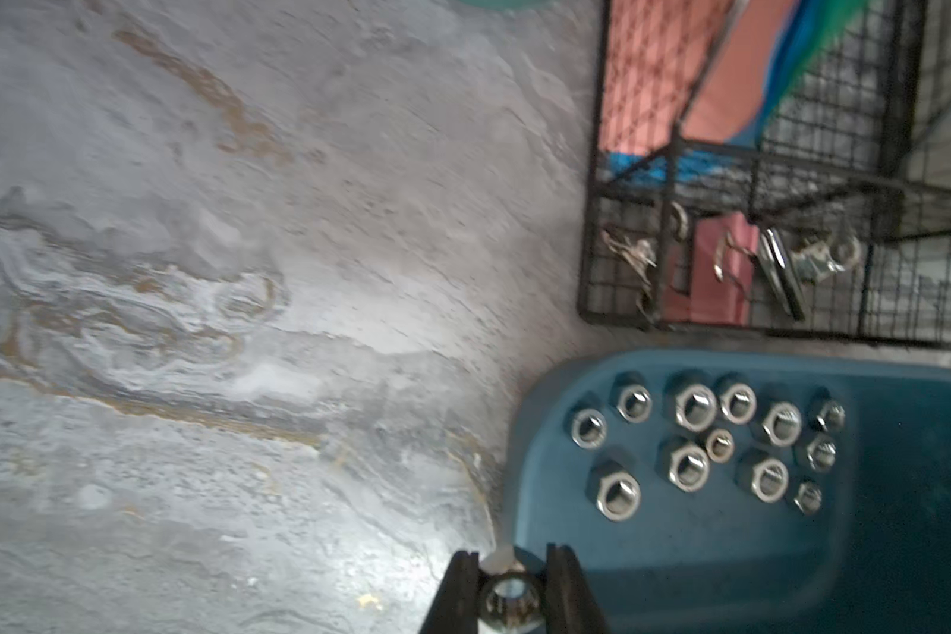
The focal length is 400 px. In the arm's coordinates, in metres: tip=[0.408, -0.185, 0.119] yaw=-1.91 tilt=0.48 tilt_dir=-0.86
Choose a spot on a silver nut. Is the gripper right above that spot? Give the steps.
Silver nut: at (718, 444)
Going straight down, the gripper lands at: (511, 561)
Gap right in the picture ≈ 0.145 m
Gap up in the picture ≈ -0.015 m, after correcting for the viewing angle (in raw pixels, the point is above the landing spot)
Picture right, in the arm's axes = (cos(yaw), sin(yaw)) = (cos(-1.91), sin(-1.91)) = (-0.333, -0.943)
Picture up, in the arm's axes = (-sin(yaw), cos(yaw)) = (0.943, -0.333)
Move = gap right · picture right + gap up · picture up = 0.145 · (-0.333, -0.943) + (-0.015) · (0.943, -0.333) = (-0.062, -0.132) m
Target = tip + move = (0.408, -0.185) + (-0.062, -0.132) = (0.346, -0.317) m
Distance to move = √((-0.062)² + (-0.132)²) = 0.146 m
Lined up (within 0.02 m)? 0.146 ≥ 0.02, so no
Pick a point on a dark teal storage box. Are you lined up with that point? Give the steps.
Dark teal storage box: at (737, 590)
Going straight down, the gripper lands at: (511, 561)
Gap right in the picture ≈ 0.165 m
Gap up in the picture ≈ -0.100 m
Picture right, in the arm's axes = (cos(yaw), sin(yaw)) = (cos(-1.91), sin(-1.91)) = (-0.333, -0.943)
Picture up, in the arm's axes = (-sin(yaw), cos(yaw)) = (0.943, -0.333)
Move = gap right · picture right + gap up · picture up = 0.165 · (-0.333, -0.943) + (-0.100) · (0.943, -0.333) = (-0.149, -0.122) m
Target = tip + move = (0.408, -0.185) + (-0.149, -0.122) = (0.259, -0.307) m
Distance to move = √((-0.149)² + (-0.122)²) = 0.193 m
Lined up (within 0.02 m)? 0.193 ≥ 0.02, so no
